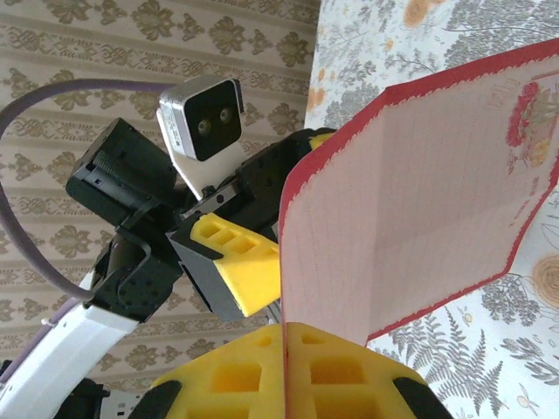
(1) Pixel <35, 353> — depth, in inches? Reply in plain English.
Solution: The camera is separated from pixel <35, 353> by 12 in.
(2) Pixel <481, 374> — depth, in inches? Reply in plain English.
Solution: The camera is separated from pixel <481, 374> by 12 in.
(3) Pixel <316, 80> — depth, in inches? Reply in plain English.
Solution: The camera is separated from pixel <316, 80> by 25 in.
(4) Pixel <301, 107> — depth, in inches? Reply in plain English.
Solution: The camera is separated from pixel <301, 107> by 29 in.
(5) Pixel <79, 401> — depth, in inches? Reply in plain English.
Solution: The camera is separated from pixel <79, 401> by 16 in.
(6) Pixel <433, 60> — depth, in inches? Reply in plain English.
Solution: The camera is separated from pixel <433, 60> by 15 in.
